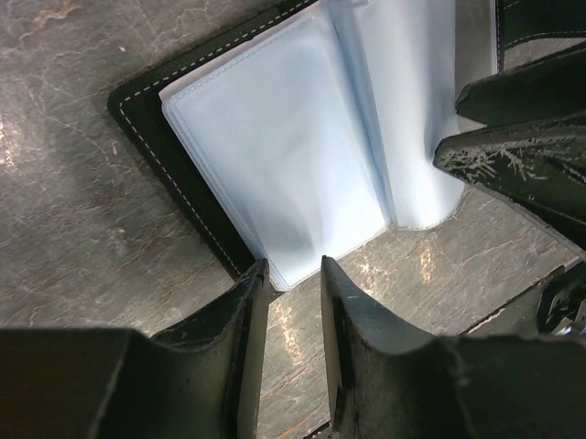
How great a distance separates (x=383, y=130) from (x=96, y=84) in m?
0.10

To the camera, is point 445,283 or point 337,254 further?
point 445,283

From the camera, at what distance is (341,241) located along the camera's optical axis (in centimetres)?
16.1

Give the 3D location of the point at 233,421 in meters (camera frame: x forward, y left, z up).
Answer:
(0.071, 0.013, -0.040)

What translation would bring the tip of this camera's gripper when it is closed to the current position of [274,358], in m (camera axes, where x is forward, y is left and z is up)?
(0.034, 0.010, -0.051)

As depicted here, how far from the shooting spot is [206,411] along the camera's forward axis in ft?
0.19

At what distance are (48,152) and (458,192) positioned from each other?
0.563 ft

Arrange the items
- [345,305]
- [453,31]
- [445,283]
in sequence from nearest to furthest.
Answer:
1. [345,305]
2. [453,31]
3. [445,283]

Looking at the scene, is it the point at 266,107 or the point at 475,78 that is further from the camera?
the point at 475,78

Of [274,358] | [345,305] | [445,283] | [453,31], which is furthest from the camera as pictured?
[445,283]

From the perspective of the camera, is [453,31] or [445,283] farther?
[445,283]

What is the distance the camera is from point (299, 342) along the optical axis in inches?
7.40

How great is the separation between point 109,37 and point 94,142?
2.9 centimetres

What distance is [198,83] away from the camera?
105 millimetres

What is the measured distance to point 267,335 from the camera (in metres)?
0.17

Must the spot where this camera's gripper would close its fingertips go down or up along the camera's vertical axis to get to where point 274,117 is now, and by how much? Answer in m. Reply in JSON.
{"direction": "up", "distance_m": 0.054}

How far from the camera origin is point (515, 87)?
0.13 meters

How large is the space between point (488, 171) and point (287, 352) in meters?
0.13

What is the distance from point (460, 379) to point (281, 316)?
14.8 centimetres

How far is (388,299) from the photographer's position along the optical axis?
21.0 centimetres

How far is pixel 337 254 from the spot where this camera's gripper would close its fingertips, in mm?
25

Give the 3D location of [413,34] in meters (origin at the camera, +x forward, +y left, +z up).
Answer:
(0.128, -0.041, 0.067)

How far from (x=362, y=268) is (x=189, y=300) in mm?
88

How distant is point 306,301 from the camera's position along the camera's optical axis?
0.582ft

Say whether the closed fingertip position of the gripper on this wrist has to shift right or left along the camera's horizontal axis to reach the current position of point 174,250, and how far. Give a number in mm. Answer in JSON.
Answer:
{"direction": "left", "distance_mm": 44}

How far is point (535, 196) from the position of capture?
0.12m

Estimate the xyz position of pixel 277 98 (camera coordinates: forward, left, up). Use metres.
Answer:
(0.118, 0.007, 0.040)
